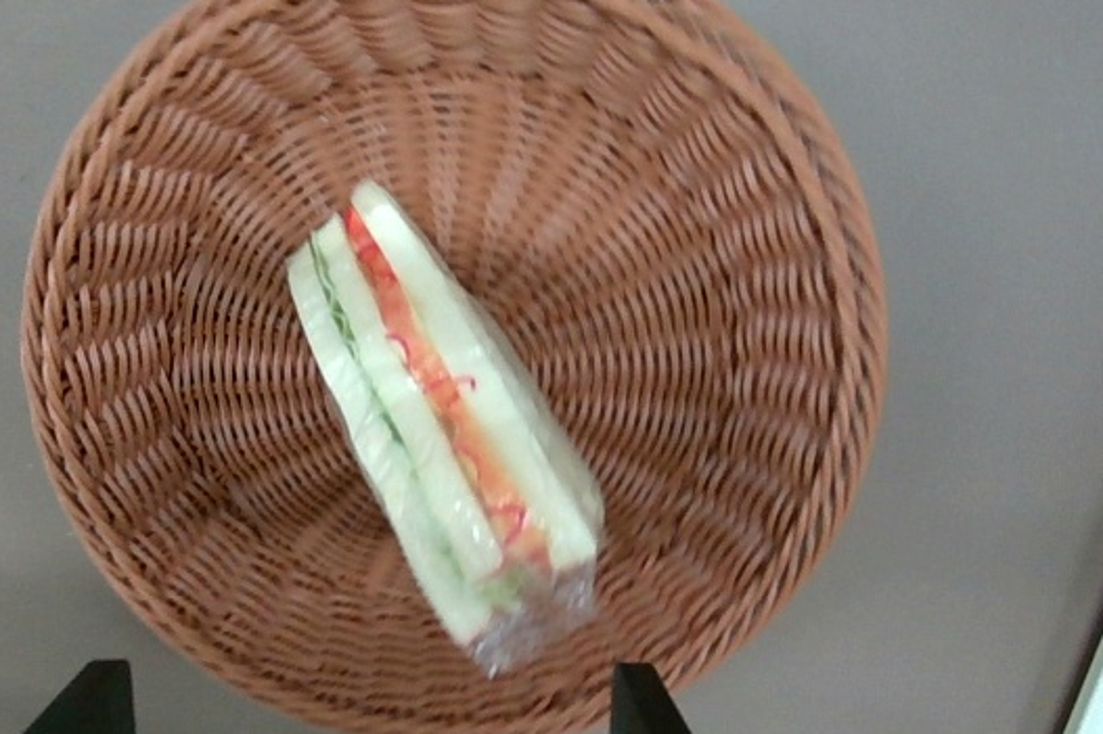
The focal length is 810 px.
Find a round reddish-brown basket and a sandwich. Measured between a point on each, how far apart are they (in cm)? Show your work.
Round reddish-brown basket: pixel (708, 383), depth ~ 31.1 cm
Sandwich: pixel (438, 427), depth ~ 23.5 cm
Offset in the image plane ~ 10.5 cm
Depth offset = 31.1 - 23.5 = 7.6 cm
Total distance = sqrt(offset in the image plane**2 + depth offset**2) = sqrt(10.5**2 + 7.6**2) = 13.0 cm
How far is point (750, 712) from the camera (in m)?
0.378
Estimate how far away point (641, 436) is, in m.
0.318
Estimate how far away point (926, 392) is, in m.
0.326
